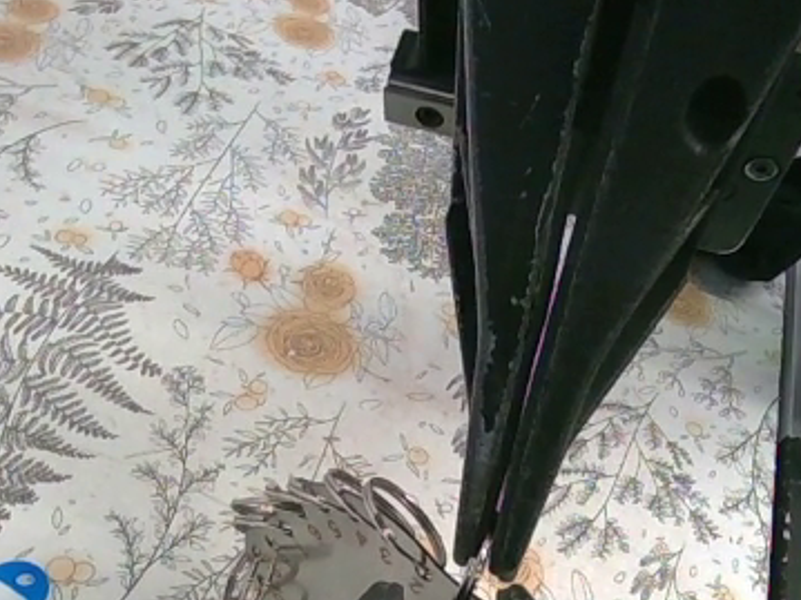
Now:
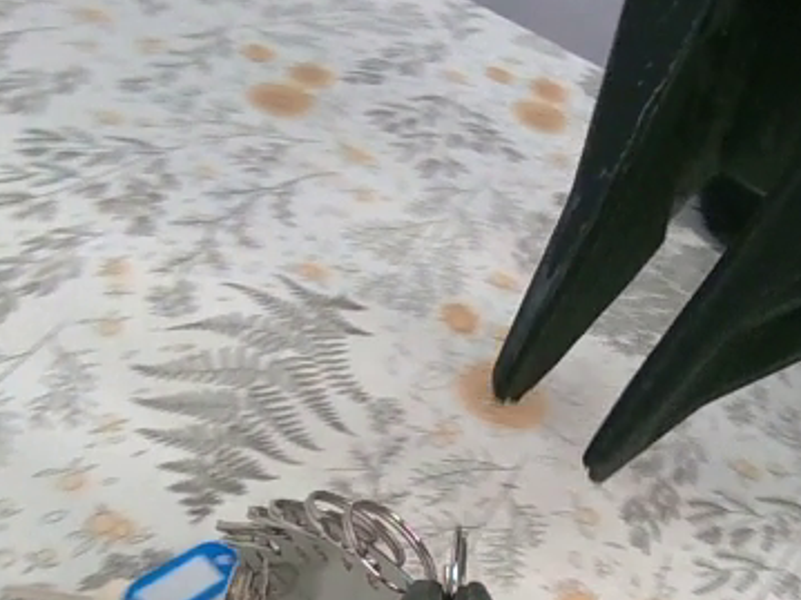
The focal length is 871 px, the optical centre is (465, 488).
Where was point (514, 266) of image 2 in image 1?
[301, 201]
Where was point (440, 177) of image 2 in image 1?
[203, 111]
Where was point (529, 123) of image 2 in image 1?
[293, 40]
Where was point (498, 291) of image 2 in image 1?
[288, 230]
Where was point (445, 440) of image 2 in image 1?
[254, 402]
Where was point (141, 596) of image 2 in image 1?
out of view
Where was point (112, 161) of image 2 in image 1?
out of view
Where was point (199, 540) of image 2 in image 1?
out of view
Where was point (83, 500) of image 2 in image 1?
out of view
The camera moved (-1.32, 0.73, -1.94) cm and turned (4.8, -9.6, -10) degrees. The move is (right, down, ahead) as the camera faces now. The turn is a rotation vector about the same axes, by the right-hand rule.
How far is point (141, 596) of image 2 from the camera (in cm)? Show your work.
Same point in image 1: out of view, so can't triangulate
Depth by eye ≈ 31.8 cm
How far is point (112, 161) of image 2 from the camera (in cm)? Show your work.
Same point in image 1: out of view, so can't triangulate
Depth by eye ≈ 46.9 cm
